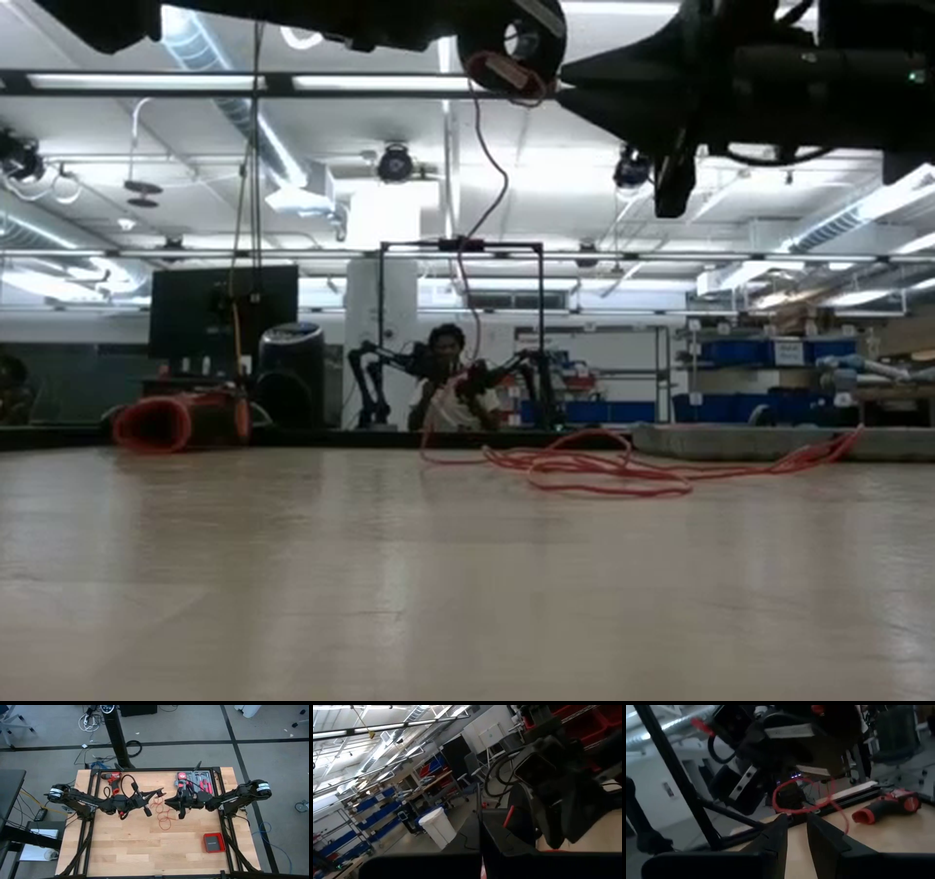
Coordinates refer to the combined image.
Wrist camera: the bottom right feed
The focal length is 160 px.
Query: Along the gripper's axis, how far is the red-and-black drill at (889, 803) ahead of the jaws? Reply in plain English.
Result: Along the tool axis, the red-and-black drill at (889, 803) sits beyond the tool tip by 30.9 centimetres.
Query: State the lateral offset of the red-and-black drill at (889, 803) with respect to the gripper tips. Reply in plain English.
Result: Compared with the fingertips, the red-and-black drill at (889, 803) sits off to the side by 29.7 centimetres right.
